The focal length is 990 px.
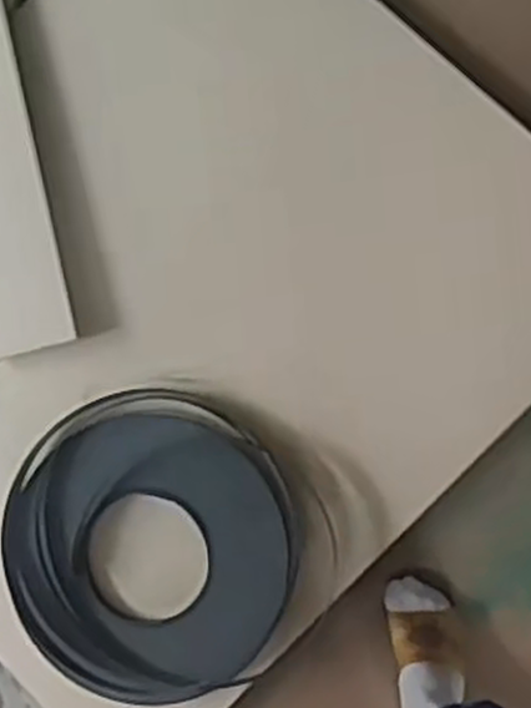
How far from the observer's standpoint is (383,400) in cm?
116.1

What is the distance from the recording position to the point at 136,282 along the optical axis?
116.6cm

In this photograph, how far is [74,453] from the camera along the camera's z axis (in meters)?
1.184

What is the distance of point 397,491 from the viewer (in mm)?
1165

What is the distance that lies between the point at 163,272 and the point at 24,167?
0.208 m

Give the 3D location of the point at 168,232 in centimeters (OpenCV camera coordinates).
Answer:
(-11.3, -14.1, 116.0)

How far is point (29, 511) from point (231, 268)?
15.07 inches

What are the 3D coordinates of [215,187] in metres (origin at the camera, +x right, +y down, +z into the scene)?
(-0.058, -0.191, 1.149)

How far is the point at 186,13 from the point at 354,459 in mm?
545

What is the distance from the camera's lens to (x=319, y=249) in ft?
3.779

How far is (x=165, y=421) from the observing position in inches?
46.34

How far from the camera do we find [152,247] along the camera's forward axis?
3.817 ft

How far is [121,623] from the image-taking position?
1.175m

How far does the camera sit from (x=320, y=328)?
1.157 meters

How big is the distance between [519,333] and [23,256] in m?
0.584

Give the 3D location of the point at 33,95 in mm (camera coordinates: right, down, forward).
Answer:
(-274, -304, 1172)

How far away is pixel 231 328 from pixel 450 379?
0.854ft

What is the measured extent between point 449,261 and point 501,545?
13.56 inches
